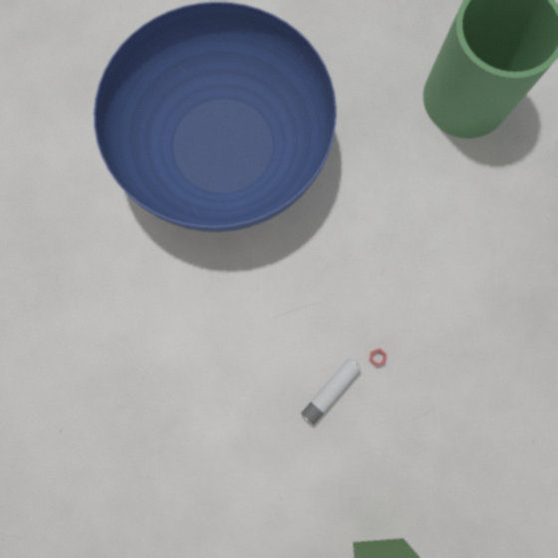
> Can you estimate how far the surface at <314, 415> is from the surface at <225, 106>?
0.208m
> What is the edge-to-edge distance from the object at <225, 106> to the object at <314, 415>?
0.096m
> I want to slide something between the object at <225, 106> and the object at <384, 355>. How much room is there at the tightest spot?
0.100m
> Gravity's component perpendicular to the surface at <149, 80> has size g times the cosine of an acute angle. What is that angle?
47°
